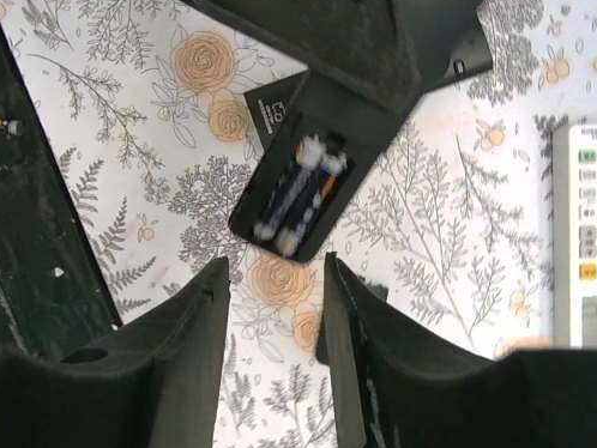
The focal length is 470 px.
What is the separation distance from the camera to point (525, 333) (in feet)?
1.021

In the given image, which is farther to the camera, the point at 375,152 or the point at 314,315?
the point at 314,315

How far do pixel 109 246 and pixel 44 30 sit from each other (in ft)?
0.479

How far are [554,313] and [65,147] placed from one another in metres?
0.333

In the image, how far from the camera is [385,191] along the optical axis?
0.303 metres

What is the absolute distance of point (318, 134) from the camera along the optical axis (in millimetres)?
161

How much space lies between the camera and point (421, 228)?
0.305 m

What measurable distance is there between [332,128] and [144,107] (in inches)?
7.20

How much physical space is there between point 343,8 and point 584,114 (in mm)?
241

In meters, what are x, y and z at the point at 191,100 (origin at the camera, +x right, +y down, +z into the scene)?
(-0.069, -0.080, 0.297)

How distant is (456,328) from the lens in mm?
310

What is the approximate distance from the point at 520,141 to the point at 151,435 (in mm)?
300

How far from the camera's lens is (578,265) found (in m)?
0.289

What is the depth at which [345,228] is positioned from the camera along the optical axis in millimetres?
305

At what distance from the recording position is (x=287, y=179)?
169mm

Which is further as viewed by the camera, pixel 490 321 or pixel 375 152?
pixel 490 321

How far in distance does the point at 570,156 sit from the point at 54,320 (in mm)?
342

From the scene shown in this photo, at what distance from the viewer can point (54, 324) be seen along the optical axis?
30.8 centimetres

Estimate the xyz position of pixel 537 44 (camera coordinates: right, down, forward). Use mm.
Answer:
(152, -114, 299)

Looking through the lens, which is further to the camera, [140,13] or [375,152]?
[140,13]

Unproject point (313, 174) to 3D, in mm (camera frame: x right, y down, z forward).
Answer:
(5, -18, 168)
